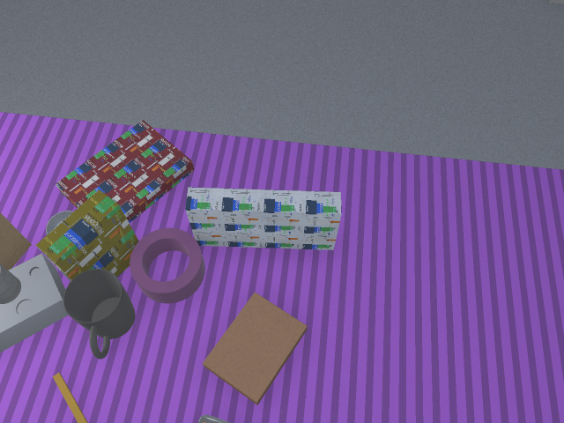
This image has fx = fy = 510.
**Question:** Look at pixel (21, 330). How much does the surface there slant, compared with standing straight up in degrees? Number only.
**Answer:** 0

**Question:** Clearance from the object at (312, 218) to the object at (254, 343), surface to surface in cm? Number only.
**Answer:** 8.9

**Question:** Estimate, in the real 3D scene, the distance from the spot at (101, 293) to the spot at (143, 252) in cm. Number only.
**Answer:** 9.2

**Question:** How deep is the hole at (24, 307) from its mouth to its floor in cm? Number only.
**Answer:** 0.4

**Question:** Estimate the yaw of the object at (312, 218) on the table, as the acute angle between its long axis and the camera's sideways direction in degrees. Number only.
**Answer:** 2

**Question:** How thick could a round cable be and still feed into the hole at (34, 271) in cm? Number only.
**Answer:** 1.7

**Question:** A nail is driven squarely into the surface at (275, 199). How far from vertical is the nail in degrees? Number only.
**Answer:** 0

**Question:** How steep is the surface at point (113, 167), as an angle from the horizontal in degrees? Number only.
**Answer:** 0

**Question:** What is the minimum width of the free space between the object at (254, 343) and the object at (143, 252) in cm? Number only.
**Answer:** 8.7

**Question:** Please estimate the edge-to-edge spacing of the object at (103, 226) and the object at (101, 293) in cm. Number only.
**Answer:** 0.5

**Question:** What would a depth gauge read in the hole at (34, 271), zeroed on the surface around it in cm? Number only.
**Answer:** 0.6

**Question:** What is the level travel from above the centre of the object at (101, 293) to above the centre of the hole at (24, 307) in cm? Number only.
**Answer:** 11.7

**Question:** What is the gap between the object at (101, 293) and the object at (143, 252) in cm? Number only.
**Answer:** 2.1

